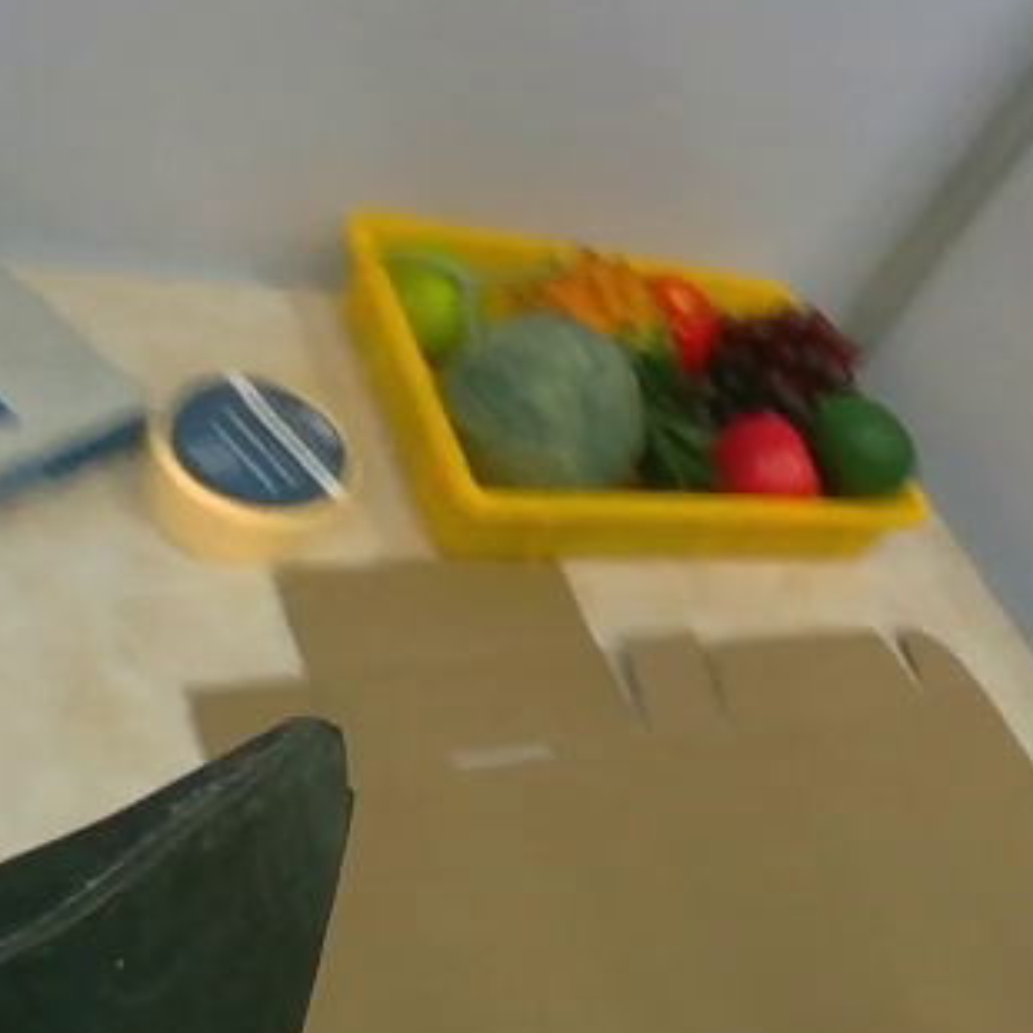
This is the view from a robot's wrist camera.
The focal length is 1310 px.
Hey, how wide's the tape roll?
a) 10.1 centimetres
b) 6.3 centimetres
a) 10.1 centimetres

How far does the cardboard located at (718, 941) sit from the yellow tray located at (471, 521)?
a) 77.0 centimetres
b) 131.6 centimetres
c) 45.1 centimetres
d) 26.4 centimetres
d) 26.4 centimetres

